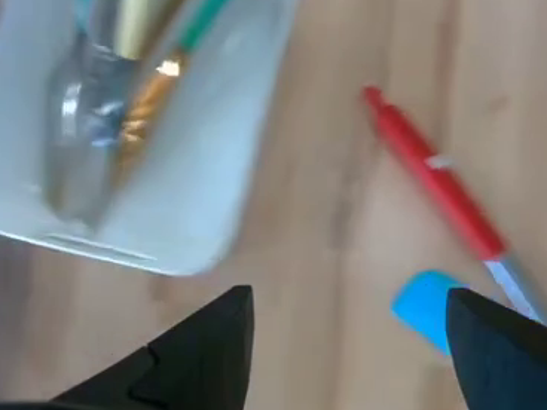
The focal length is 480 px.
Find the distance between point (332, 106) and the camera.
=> Approximately 12.3 inches.
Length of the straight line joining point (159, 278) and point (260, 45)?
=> It's about 6.3 inches.
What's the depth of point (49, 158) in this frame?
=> Estimated at 11.7 inches.
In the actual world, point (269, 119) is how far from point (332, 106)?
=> Just about 1.6 inches.
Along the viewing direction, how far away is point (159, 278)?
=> 12.0 inches from the camera.
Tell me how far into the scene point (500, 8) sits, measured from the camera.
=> 12.4 inches, roughly.
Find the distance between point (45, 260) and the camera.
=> Estimated at 12.2 inches.
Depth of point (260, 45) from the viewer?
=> Its depth is about 12.3 inches.
